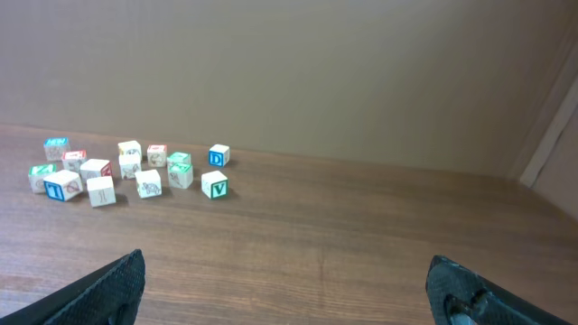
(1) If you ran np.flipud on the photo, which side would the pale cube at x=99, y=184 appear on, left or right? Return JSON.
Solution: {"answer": "left"}
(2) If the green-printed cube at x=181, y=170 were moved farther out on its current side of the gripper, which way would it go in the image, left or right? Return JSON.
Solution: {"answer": "left"}
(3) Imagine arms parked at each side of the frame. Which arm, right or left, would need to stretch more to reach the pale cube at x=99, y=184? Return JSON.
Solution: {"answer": "right"}
